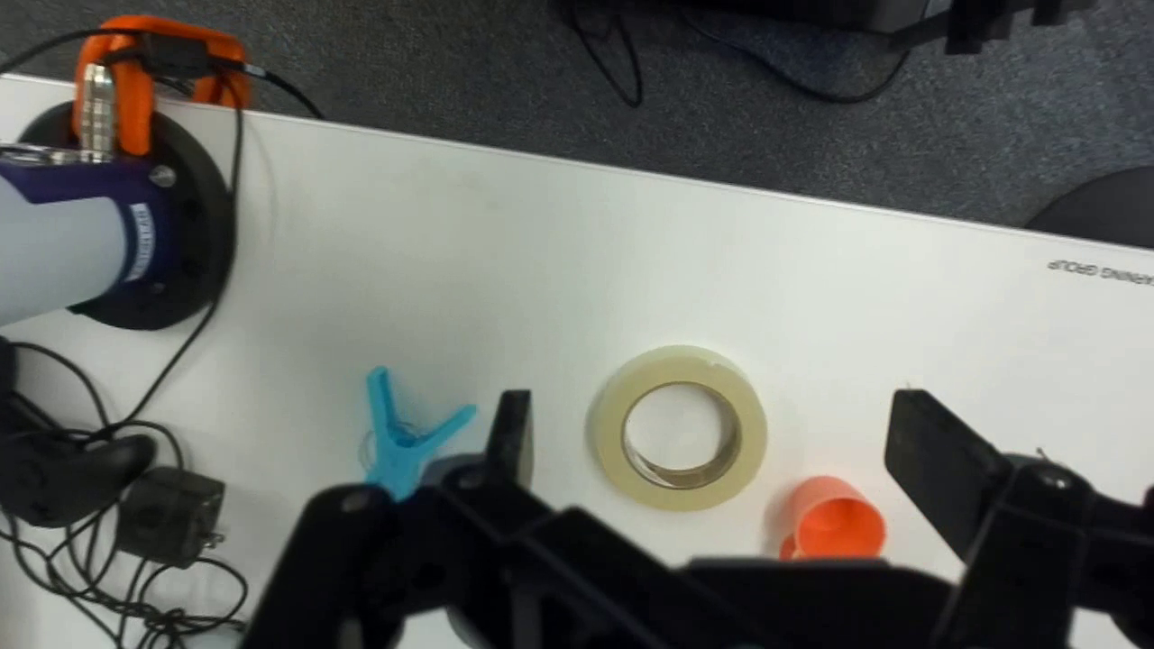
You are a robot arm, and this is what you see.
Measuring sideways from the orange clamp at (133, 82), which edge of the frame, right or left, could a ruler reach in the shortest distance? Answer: left
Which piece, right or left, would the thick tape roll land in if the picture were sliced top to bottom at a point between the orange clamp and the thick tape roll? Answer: right
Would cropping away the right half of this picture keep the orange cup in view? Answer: no
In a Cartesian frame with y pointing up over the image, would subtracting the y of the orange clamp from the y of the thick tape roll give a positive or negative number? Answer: negative
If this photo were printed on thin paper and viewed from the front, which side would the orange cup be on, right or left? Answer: right
